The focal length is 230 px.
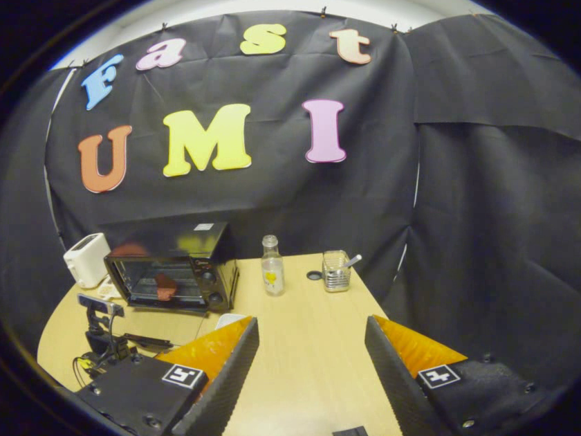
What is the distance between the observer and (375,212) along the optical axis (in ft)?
3.057

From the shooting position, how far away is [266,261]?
577mm

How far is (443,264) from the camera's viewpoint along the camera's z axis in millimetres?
730

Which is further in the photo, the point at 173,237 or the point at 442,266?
the point at 442,266

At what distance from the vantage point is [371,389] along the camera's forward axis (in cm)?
26.8

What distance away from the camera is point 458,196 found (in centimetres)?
64.9

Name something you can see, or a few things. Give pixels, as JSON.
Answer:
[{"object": "oven", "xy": [173, 268]}]

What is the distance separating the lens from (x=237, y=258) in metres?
0.917

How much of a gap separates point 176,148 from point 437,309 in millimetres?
1336

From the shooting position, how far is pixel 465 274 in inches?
23.79

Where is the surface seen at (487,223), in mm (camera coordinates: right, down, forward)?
(641, 1, 509)

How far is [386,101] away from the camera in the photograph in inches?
31.19

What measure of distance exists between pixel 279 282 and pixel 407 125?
0.927 meters

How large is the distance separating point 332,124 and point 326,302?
73.6 cm

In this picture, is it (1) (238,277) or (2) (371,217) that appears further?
(2) (371,217)

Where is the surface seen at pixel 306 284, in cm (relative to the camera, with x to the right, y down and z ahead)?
(4.8, 23.3, 64.9)

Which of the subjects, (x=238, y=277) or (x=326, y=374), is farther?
(x=238, y=277)

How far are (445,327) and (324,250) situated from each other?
2.237 ft
